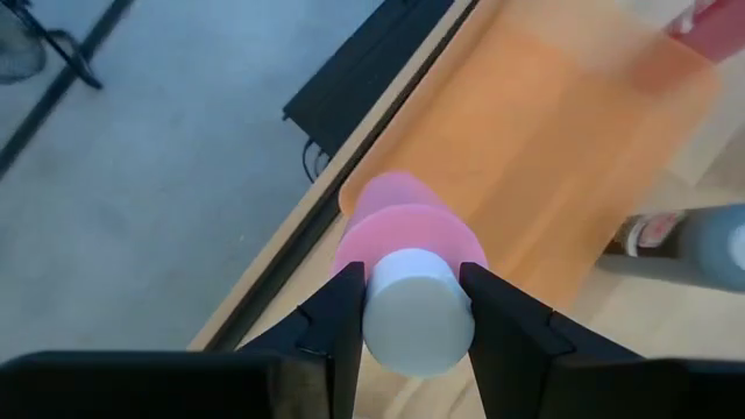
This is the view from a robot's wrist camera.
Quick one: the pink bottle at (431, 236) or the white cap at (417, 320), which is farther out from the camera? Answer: The pink bottle, I'd say.
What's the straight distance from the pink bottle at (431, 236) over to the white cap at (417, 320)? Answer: About 0.031 m, straight-line.
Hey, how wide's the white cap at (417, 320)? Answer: The white cap at (417, 320): about 0.025 m.
